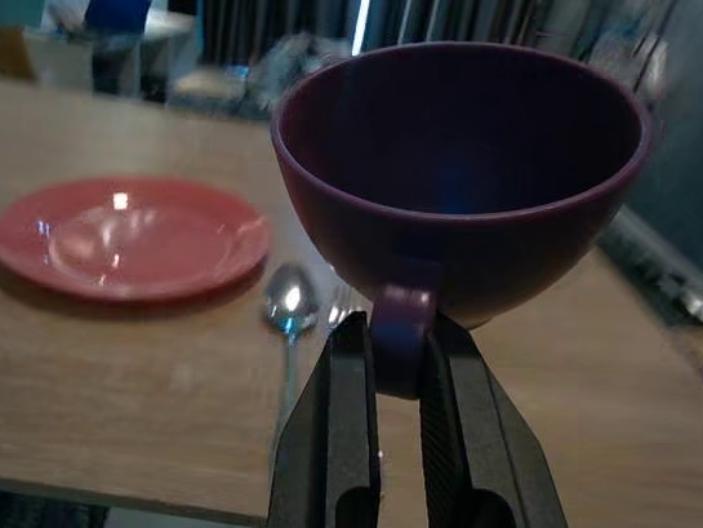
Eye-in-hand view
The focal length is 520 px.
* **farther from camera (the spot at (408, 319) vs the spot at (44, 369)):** spot at (44, 369)
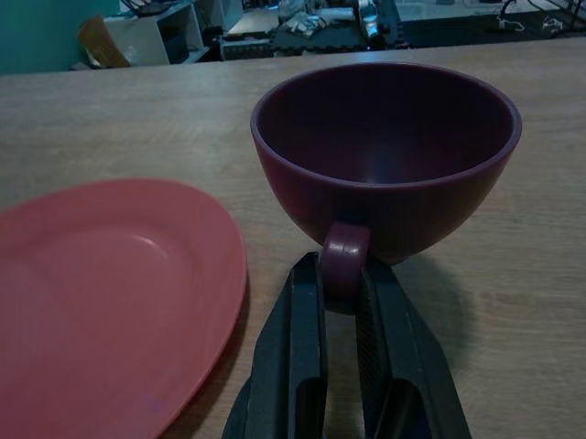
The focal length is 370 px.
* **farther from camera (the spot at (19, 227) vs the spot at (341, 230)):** spot at (19, 227)
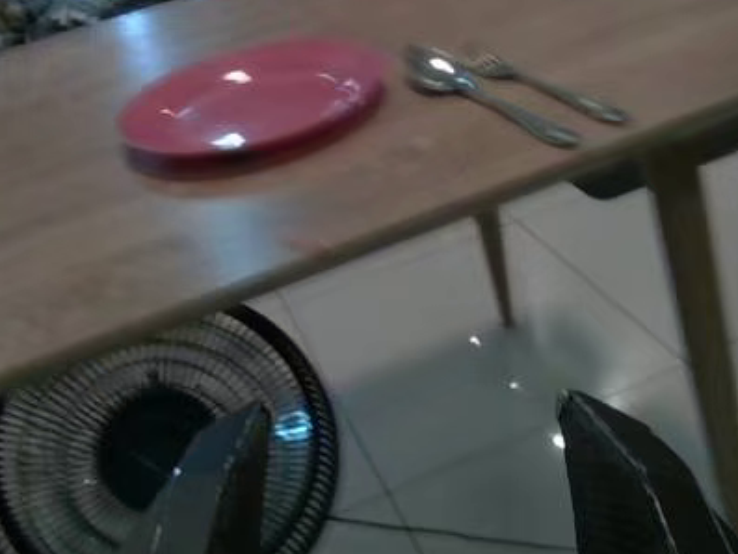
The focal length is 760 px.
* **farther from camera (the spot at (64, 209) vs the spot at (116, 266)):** spot at (64, 209)
